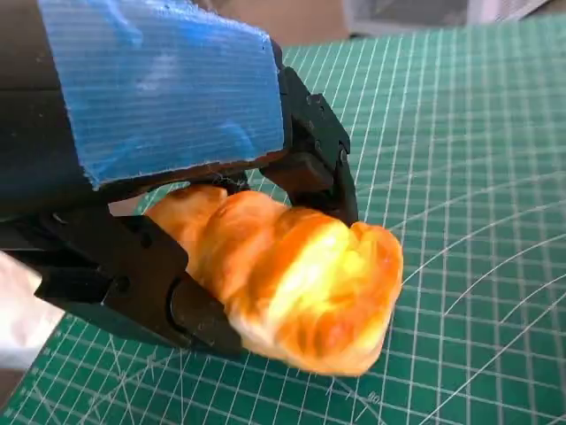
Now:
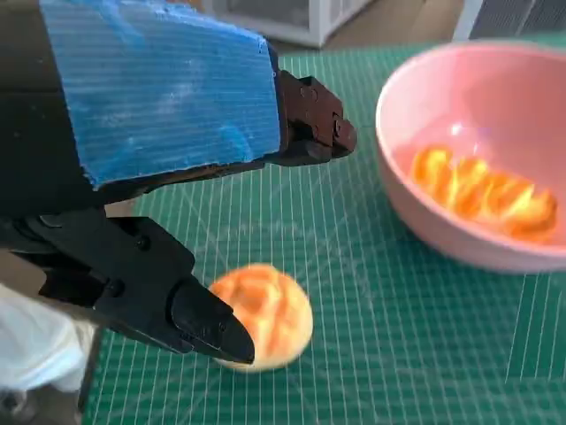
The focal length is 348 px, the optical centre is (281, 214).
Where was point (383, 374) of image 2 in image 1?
out of view
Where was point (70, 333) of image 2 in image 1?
out of view
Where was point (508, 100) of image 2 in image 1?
out of view
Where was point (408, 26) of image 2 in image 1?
out of view
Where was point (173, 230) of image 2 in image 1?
hidden
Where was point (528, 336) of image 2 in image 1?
out of view
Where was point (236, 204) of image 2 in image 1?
hidden
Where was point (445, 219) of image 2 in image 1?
out of view
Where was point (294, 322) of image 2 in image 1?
out of view
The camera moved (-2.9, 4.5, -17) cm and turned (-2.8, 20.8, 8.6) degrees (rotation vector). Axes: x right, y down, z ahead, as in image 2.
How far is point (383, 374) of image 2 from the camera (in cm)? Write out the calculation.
Match in image 1: out of view, so can't triangulate
Depth by eye ≈ 24.3 cm
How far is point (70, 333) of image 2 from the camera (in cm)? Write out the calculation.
Match in image 1: out of view, so can't triangulate
Depth by eye ≈ 27.3 cm
